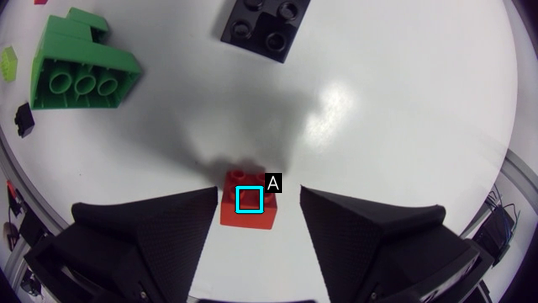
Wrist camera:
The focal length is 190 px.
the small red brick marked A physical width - 30 millimetres
